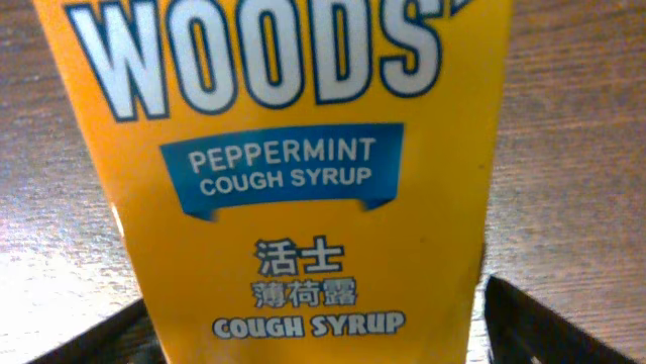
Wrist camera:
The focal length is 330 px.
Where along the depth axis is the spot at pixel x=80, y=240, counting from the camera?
The spot at pixel x=80, y=240 sits about 99 mm away.
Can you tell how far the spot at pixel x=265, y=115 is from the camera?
Approximately 41 mm.
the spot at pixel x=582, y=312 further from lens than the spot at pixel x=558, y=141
yes
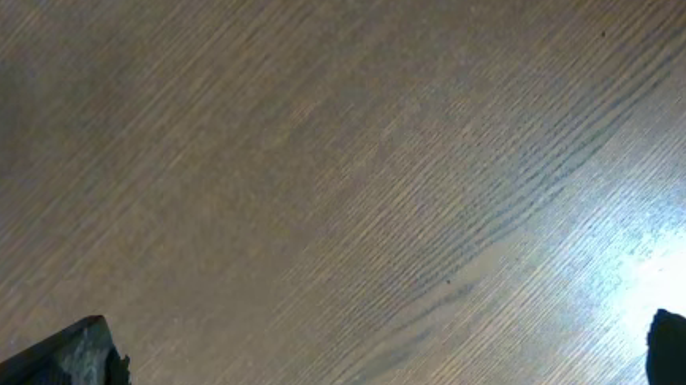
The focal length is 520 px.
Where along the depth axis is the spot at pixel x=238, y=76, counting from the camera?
The spot at pixel x=238, y=76 sits about 284 mm away.
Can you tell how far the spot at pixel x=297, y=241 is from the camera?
Approximately 291 mm.
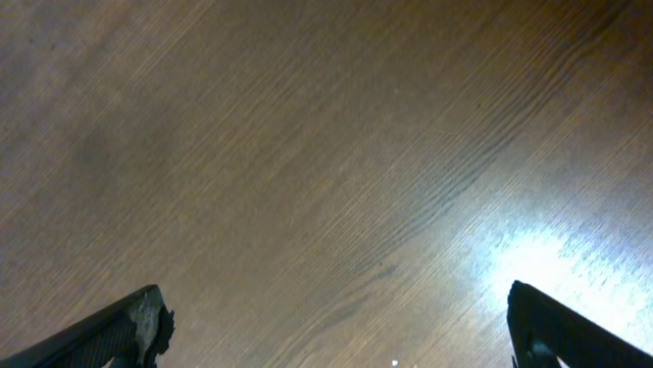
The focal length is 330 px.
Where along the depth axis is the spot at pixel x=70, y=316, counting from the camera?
The spot at pixel x=70, y=316 sits about 286 mm away.
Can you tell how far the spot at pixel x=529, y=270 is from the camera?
Approximately 299 mm.
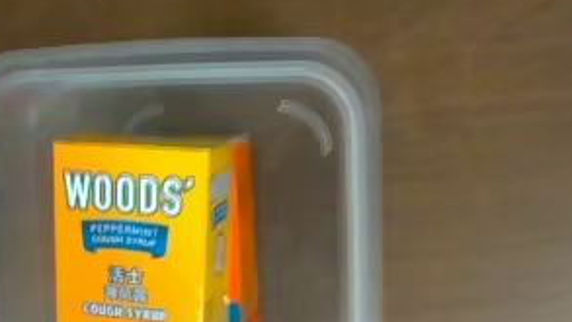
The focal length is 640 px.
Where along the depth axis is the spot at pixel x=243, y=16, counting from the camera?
The spot at pixel x=243, y=16 sits about 291 mm away.
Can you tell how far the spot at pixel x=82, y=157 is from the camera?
Approximately 215 mm.
